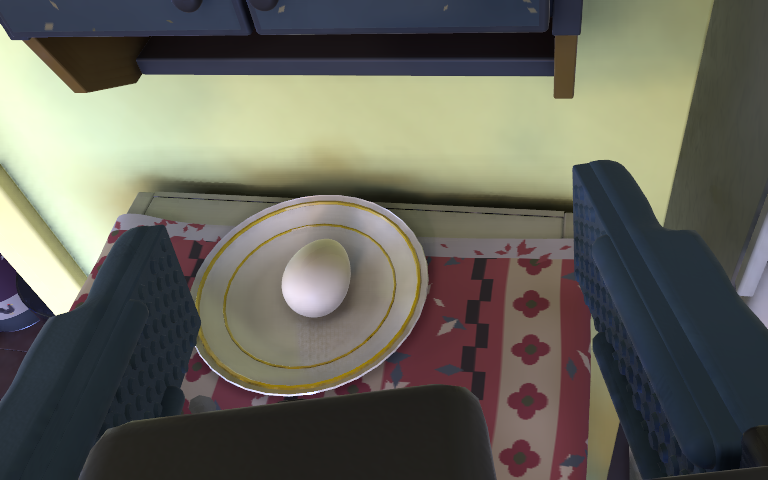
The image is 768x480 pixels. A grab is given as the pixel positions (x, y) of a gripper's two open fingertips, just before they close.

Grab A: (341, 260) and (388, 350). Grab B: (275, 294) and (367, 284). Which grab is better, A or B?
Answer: B

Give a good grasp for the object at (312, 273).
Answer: [[270, 307], [370, 271]]

